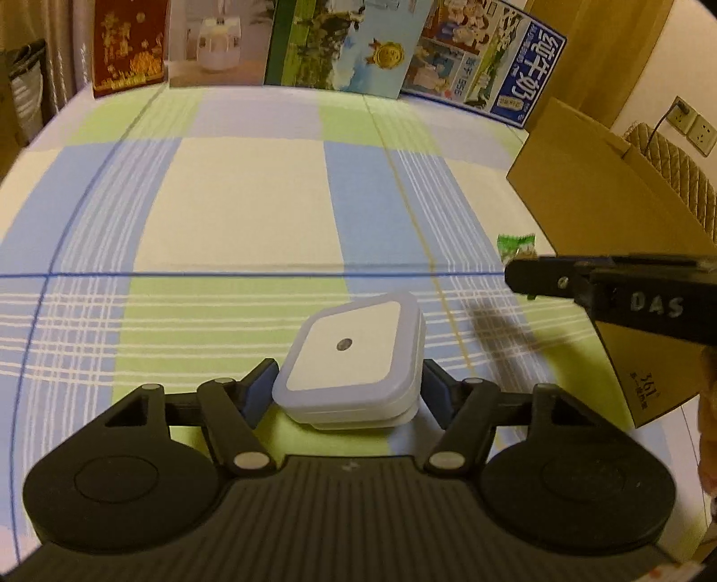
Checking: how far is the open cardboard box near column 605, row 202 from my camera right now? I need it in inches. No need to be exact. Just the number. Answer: 10
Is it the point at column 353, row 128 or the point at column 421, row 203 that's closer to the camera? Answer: point at column 421, row 203
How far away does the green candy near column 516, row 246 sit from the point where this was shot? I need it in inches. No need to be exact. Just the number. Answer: 7
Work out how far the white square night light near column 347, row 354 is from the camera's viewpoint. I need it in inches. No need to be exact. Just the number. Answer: 5
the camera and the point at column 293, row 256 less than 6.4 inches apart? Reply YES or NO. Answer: NO.
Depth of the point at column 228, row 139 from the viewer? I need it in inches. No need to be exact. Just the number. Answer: 12
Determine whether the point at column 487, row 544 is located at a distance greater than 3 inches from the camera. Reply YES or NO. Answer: NO.
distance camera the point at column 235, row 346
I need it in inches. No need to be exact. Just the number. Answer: 7
